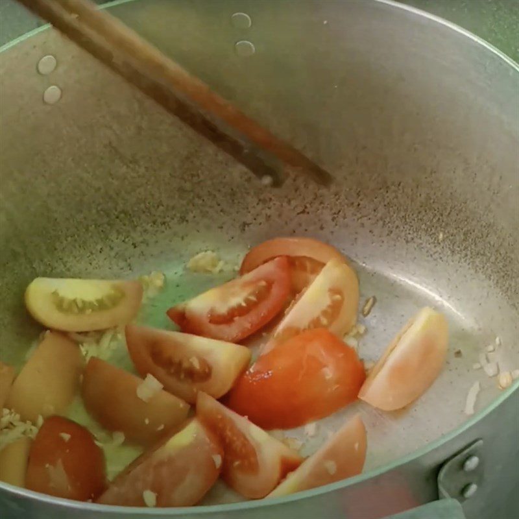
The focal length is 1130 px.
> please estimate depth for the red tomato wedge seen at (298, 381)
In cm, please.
48.5cm
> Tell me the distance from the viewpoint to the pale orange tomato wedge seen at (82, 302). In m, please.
0.524m
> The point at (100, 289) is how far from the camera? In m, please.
0.533m
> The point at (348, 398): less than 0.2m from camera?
no
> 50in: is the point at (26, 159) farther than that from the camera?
no
